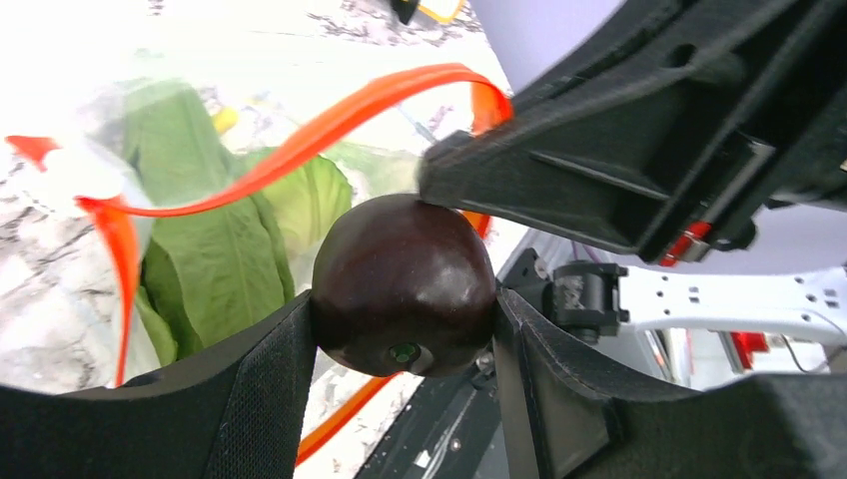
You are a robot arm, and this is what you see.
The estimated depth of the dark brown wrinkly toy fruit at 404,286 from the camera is 11.9 cm.
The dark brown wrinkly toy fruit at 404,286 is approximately 5.4 cm in width.
